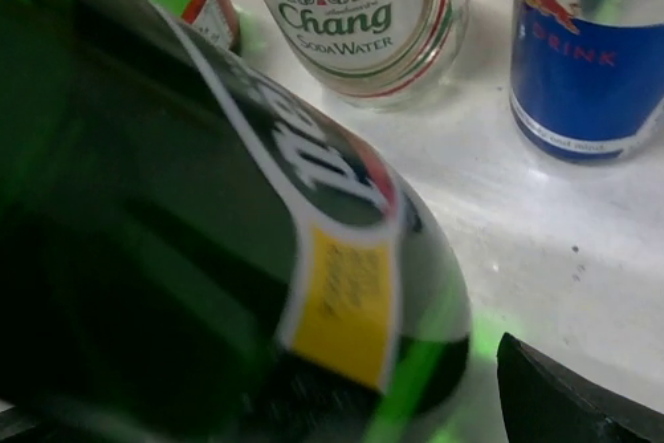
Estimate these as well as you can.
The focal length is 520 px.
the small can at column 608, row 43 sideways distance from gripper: right 6.0 cm
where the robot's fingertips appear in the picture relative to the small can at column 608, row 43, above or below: below
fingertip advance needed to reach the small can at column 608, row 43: 3.6 cm
